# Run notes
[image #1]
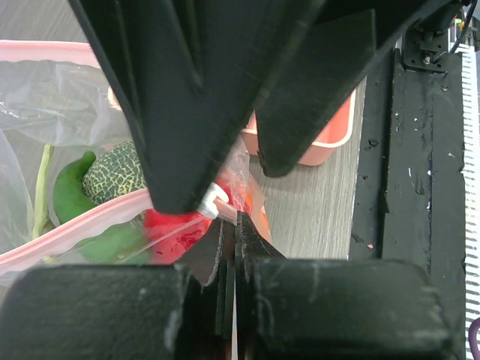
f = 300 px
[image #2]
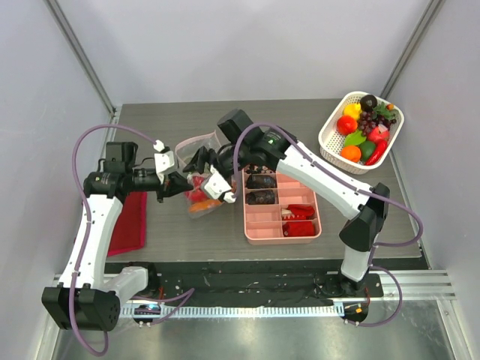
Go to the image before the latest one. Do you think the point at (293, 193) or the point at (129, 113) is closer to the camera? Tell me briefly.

The point at (129, 113), it seems.

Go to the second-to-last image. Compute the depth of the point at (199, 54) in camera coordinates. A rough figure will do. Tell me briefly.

Estimated at 60 mm.

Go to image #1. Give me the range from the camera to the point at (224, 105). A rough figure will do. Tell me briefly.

Estimated at 61 mm.

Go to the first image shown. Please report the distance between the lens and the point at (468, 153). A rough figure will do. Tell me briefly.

I'd estimate 419 mm.

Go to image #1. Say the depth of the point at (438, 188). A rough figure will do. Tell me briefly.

The point at (438, 188) sits about 402 mm away.

